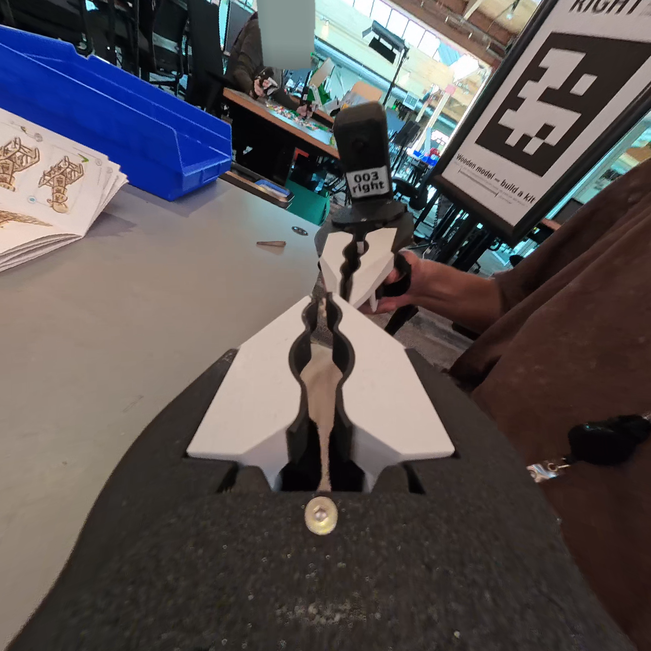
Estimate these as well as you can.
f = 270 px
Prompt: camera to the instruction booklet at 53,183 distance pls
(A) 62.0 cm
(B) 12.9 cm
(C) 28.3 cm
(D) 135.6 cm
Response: C

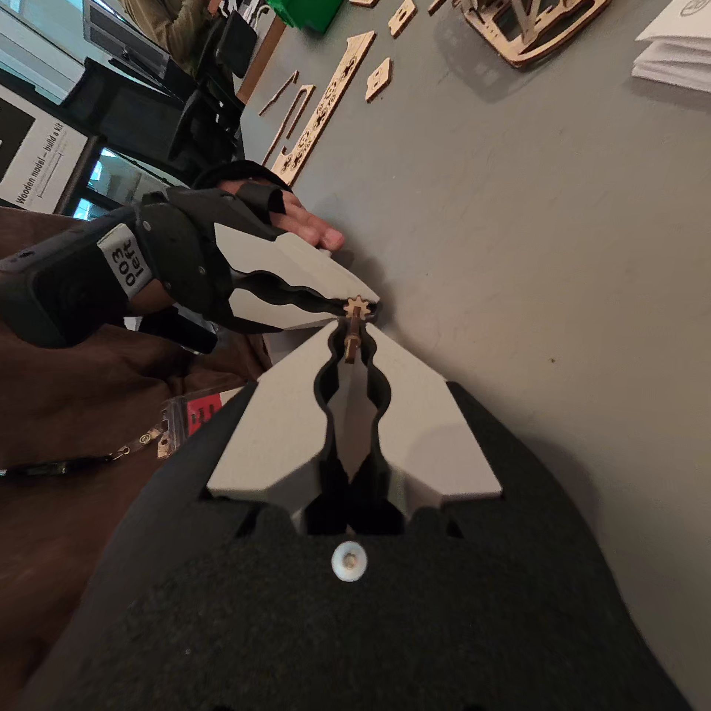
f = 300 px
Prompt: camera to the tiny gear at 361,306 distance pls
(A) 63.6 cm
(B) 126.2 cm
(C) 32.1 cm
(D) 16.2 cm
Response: D

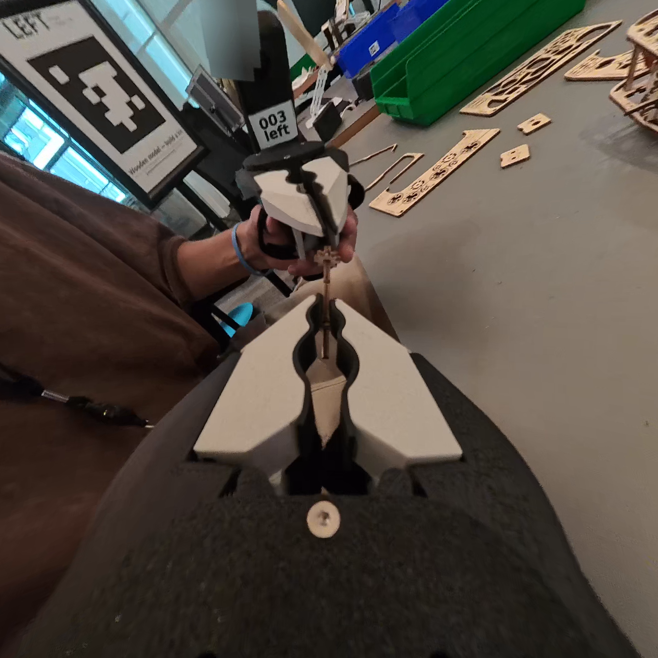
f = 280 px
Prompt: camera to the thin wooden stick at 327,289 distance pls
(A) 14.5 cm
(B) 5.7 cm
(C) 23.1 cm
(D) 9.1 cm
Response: A

